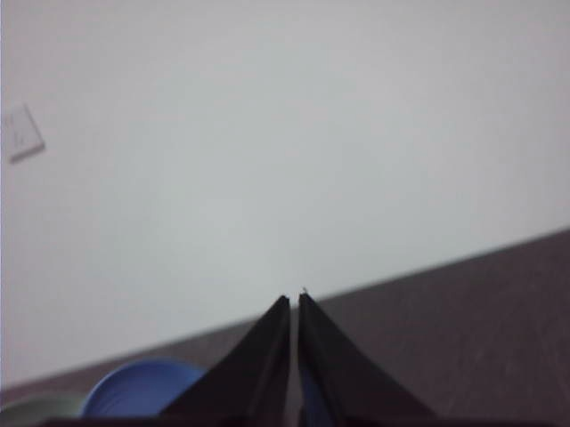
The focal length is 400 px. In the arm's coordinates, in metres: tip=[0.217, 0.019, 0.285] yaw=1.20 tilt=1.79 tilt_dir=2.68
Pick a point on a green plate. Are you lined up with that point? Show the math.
Green plate: at (36, 406)
Going straight down, the gripper lands: below the image
Gap right in the image: about -0.320 m
Gap up in the image: about 0.264 m
Image right, in the arm's axes = (cos(yaw), sin(yaw)) = (cos(1.20), sin(1.20)) = (0.362, 0.932)
Image up, in the arm's axes = (-sin(yaw), cos(yaw)) = (-0.932, 0.362)
Move = gap right * image right + gap up * image up = -0.320 * (0.362, 0.932) + 0.264 * (-0.932, 0.362) = (-0.362, -0.203) m
Target = tip + move = (0.217, 0.019) + (-0.362, -0.203) = (-0.145, -0.184) m
Length of the move = sqrt((-0.362)^2 + (-0.203)^2) = 0.415 m
Lined up (within 0.02 m)? 0.415 >= 0.02, so no
